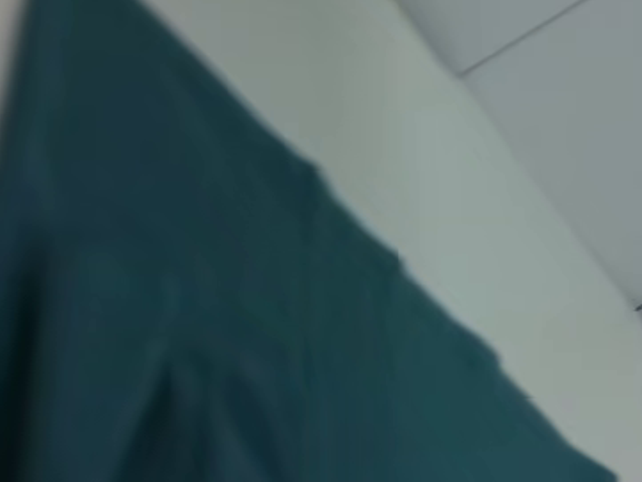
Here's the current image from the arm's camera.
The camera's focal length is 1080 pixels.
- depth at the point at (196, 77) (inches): 20.0
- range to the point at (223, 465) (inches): 14.6
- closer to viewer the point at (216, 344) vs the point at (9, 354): point at (9, 354)
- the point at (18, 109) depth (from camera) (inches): 14.7
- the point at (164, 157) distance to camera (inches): 17.5
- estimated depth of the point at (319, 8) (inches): 29.1
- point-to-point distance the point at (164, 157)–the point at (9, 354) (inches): 6.2
